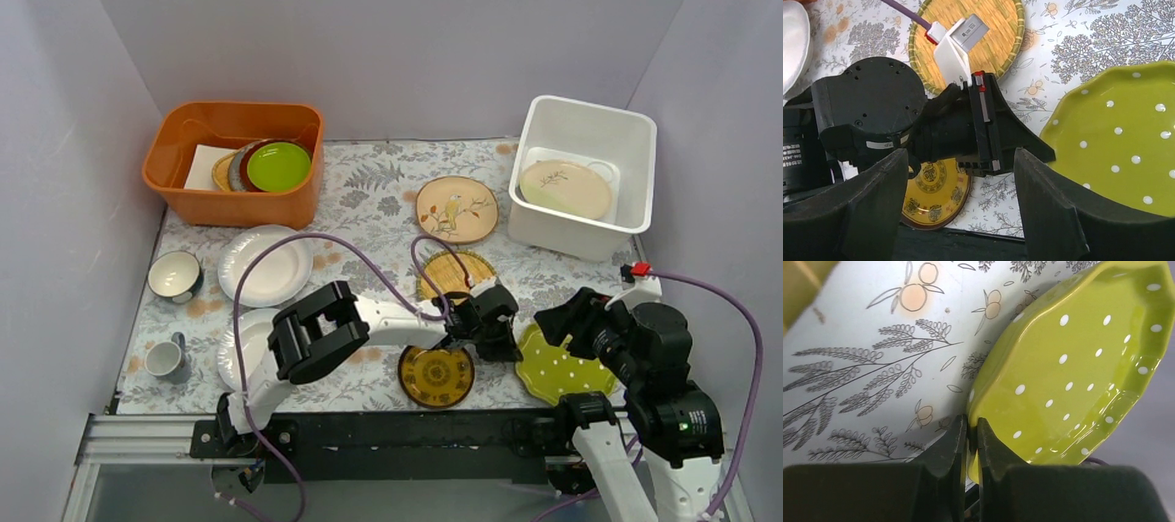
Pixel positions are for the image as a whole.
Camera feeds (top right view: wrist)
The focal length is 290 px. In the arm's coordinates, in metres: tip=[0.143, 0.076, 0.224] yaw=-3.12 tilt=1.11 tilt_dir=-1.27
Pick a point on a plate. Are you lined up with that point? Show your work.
Plate: pixel (1134, 144)
Spot straight below the gripper: (1055, 161)
Offset right in the picture ≈ 0.080 m
Offset up in the picture ≈ 0.015 m
Picture right, in the arm's axes = (cos(yaw), sin(yaw)) = (cos(-3.12), sin(-3.12)) = (-1.000, -0.022)
Picture up, in the arm's axes = (-sin(yaw), cos(yaw)) = (0.022, -1.000)
Move = offset right · picture right + offset up · picture up = 0.080 · (-1.000, -0.022) + 0.015 · (0.022, -1.000) = (-0.080, -0.017) m
Goal = tip + move = (0.143, 0.076) + (-0.080, -0.017) = (0.063, 0.059) m
Length of the move = √((-0.080)² + (-0.017)²) = 0.082 m
Lined up (within 0.02 m)? 0.082 ≥ 0.02, so no
